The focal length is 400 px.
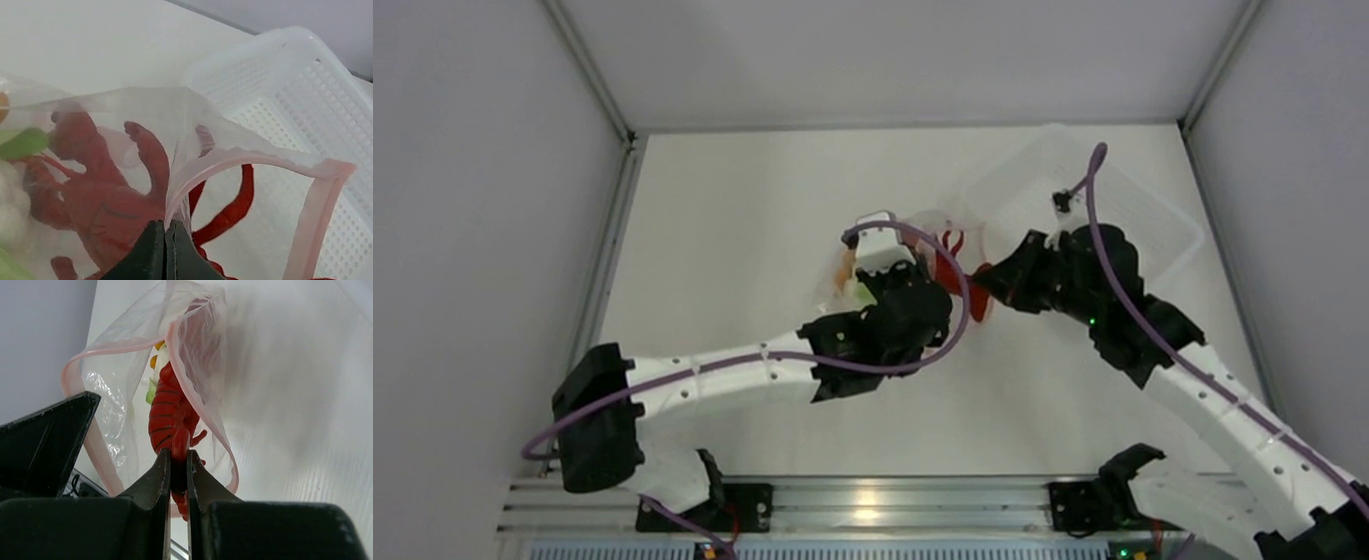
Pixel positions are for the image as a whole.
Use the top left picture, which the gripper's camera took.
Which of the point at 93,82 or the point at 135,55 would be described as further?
the point at 135,55

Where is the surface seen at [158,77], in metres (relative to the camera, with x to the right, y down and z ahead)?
(-0.038, -0.081, 0.525)

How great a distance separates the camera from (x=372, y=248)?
1.757ft

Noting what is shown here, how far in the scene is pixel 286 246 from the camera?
473mm

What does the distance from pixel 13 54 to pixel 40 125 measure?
0.340 feet

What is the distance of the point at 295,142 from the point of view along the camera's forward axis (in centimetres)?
57.5

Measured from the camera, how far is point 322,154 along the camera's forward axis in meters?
0.570

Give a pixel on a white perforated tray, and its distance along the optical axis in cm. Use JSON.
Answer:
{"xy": [360, 139], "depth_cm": 53.9}

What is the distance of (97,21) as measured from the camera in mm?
526

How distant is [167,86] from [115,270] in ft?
1.449

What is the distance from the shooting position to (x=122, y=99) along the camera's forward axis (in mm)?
471

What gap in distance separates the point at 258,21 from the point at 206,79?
31.1 cm

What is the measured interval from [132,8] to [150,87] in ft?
0.452

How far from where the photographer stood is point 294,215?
504 millimetres

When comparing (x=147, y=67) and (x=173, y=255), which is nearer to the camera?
(x=173, y=255)

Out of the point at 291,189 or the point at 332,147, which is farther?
the point at 332,147

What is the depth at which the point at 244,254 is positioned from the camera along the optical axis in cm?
44.1

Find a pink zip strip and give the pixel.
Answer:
[310,231]

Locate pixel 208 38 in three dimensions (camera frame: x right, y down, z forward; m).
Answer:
(0.032, -0.151, 0.616)
